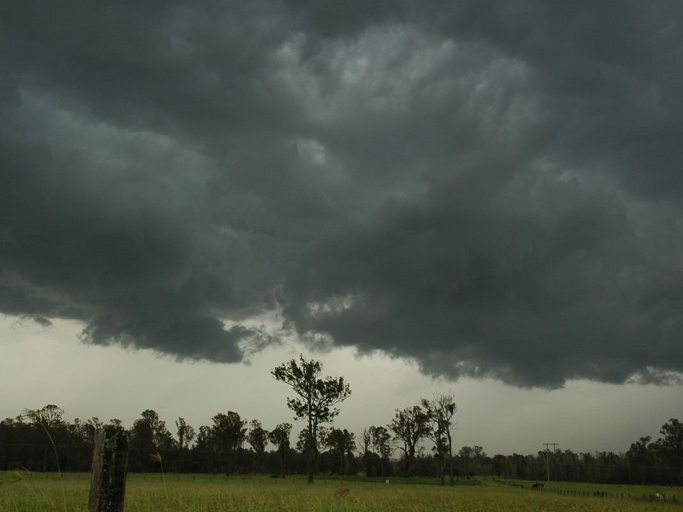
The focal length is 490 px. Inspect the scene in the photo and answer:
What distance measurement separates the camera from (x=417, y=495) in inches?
1476

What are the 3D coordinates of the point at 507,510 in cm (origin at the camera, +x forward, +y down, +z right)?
(2417, 1248, 811)

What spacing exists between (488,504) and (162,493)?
1890cm

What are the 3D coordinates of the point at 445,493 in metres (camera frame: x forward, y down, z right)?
(46.29, 22.35, 9.78)

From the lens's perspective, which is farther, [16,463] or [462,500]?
[16,463]

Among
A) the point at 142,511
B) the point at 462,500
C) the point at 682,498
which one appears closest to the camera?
the point at 142,511

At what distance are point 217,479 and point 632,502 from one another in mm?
51821

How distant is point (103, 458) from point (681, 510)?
159ft

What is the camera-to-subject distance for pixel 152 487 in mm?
36816

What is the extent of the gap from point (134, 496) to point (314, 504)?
10.5 m

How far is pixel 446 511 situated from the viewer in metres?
22.4

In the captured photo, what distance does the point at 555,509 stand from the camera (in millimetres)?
25727

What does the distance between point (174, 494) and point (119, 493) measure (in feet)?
86.1

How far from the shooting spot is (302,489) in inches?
1746

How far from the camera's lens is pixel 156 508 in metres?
16.7

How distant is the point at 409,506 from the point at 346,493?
65.9 feet

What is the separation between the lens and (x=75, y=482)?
44.9m

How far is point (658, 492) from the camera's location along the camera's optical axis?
236ft

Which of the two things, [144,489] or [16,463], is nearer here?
[144,489]

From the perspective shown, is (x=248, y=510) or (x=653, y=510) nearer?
(x=248, y=510)

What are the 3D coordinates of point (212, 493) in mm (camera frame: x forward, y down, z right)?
(29640, 14506, -7926)

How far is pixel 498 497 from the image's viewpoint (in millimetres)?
37944

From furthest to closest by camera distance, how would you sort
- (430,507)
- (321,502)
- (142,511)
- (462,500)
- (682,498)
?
(682,498)
(462,500)
(430,507)
(321,502)
(142,511)
